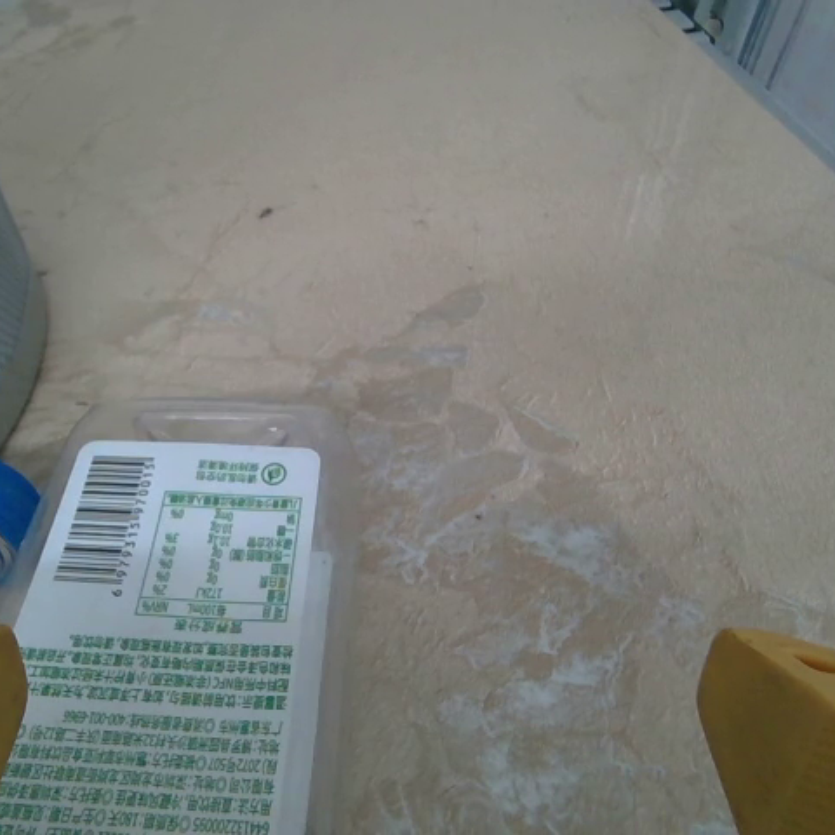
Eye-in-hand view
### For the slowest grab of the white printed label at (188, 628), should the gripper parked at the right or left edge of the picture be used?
right

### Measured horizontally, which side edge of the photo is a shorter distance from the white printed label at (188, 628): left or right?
left

